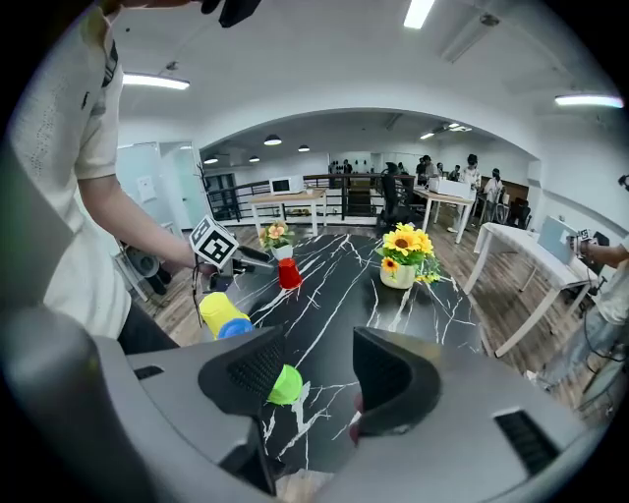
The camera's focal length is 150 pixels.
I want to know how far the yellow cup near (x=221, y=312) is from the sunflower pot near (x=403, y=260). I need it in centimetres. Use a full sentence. In the real scene, the yellow cup near (x=221, y=312) and the sunflower pot near (x=403, y=260) are separated by 38.6 centimetres, point to point.
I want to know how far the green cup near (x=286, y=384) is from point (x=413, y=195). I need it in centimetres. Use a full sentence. In the real scene, the green cup near (x=286, y=384) and point (x=413, y=195) are separated by 340.3 centimetres, point to point.
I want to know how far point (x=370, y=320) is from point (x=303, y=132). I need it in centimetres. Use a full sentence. In the real scene, point (x=370, y=320) and point (x=303, y=132) are separated by 540.6 centimetres, point to point.
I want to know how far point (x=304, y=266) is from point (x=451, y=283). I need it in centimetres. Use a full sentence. In the real scene, point (x=304, y=266) and point (x=451, y=283) are separated by 52.5 centimetres, point to point.
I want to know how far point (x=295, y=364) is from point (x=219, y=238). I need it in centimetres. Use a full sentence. In the real scene, point (x=295, y=364) and point (x=219, y=238) are separated by 29.0 centimetres, point to point.
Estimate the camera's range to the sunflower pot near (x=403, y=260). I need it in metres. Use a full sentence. The estimated depth of the sunflower pot near (x=403, y=260) from the camera is 0.330 metres.
